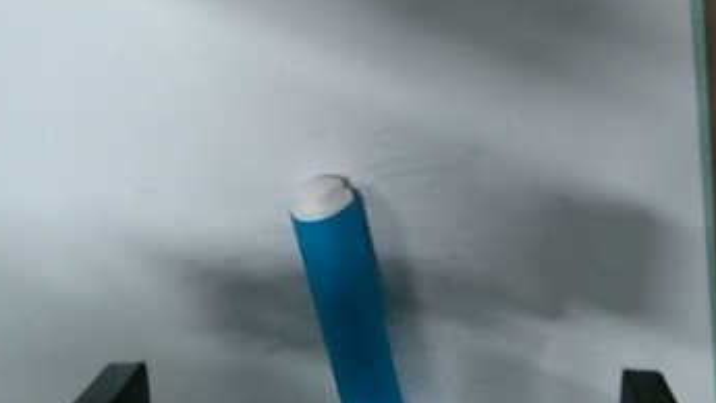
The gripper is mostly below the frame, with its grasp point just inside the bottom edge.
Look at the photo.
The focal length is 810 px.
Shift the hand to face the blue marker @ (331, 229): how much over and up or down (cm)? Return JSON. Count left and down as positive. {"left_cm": 1.5, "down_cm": -2.6}
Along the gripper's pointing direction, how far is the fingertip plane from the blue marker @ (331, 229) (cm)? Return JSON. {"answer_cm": 2.5}
